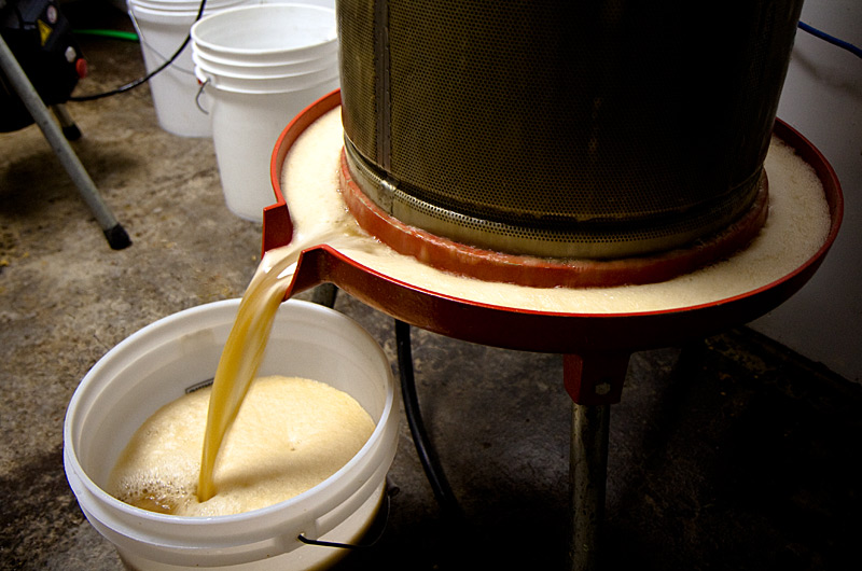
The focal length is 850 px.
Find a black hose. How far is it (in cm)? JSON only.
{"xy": [419, 426], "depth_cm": 90.9}
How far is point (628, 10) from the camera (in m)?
0.520
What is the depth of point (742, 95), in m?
0.567
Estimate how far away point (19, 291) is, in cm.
120.4
